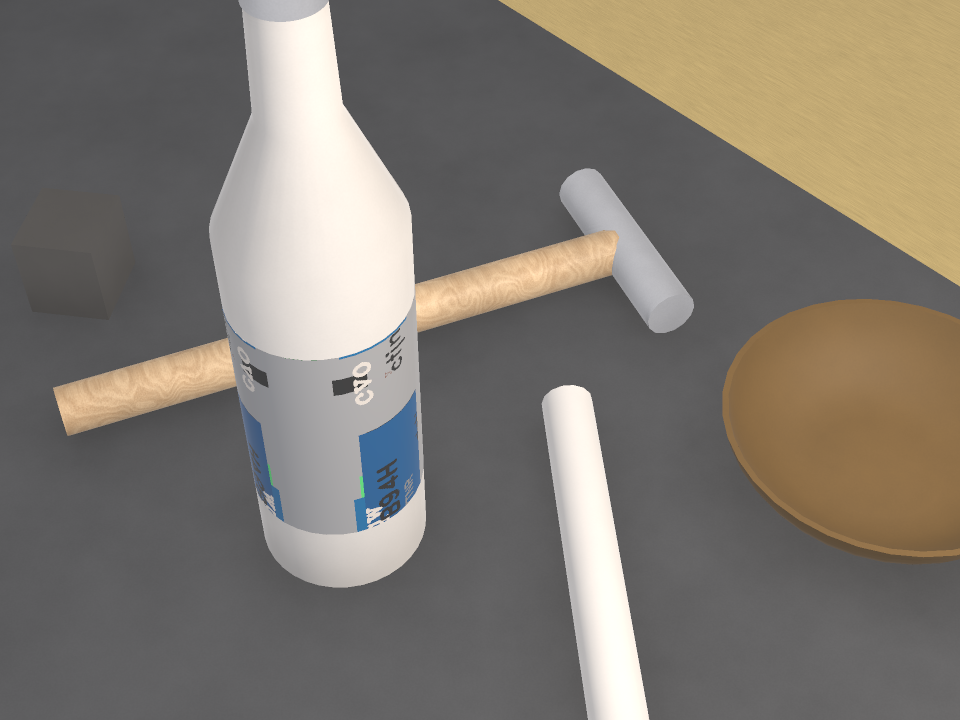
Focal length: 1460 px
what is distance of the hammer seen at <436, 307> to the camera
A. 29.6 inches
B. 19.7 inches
A
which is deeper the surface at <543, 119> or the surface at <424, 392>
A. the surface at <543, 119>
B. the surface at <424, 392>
A
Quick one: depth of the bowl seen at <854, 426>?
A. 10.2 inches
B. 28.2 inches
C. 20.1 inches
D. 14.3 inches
B
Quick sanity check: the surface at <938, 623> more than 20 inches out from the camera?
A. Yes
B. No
A
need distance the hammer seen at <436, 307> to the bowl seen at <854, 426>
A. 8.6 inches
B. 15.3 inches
A
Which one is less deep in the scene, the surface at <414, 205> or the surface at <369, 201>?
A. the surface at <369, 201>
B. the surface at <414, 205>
A
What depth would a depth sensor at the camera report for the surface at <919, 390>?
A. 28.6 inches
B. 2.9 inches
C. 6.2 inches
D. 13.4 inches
A
